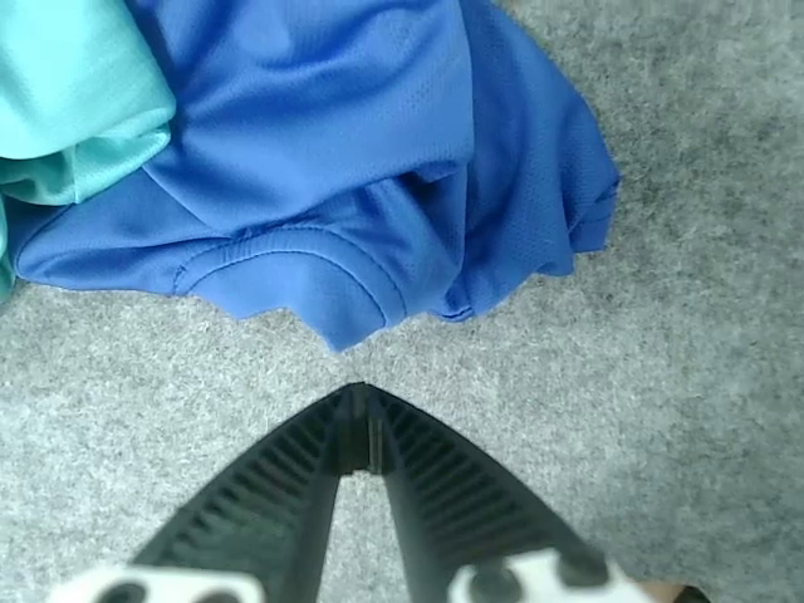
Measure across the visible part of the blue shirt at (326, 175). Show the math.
Physical span ~ 15.3 cm
Edges: (132, 175), (618, 175)
Apparent span = 618 - 132 = 486 px
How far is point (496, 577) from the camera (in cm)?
7.4
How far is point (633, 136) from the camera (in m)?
0.179
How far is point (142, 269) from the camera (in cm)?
19.5
